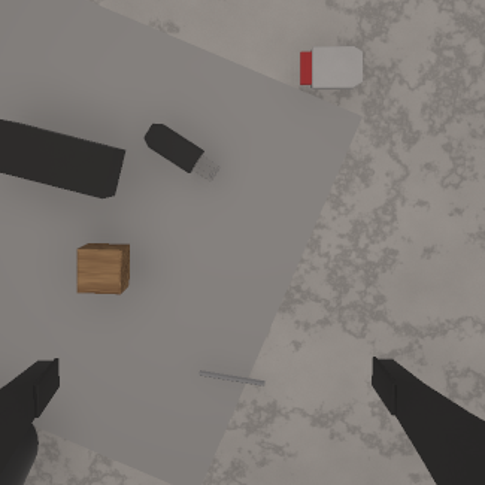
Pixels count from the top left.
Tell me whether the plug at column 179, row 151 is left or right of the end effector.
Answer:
Confirmed: left.
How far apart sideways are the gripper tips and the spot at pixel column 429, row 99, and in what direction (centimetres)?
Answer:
14.2 cm to the right or so.
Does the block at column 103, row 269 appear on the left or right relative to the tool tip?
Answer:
Going by the photo, left.
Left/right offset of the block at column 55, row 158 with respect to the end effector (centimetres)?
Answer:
10.0 cm to the left.
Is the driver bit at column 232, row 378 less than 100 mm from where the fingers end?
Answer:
No
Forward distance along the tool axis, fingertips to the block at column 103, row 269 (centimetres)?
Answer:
About 19.9 cm.
